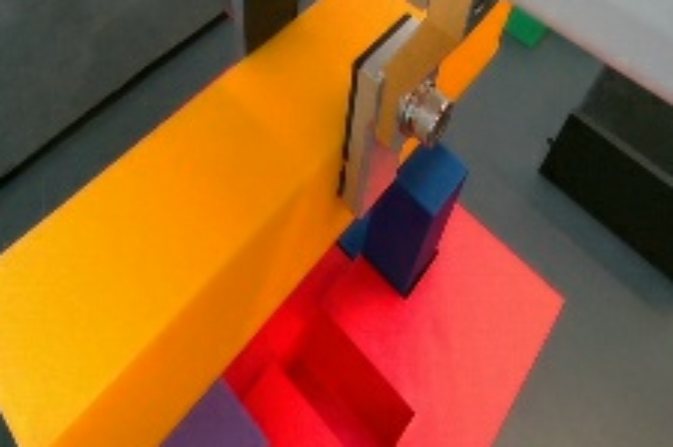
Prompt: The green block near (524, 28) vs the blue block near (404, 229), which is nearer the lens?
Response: blue block

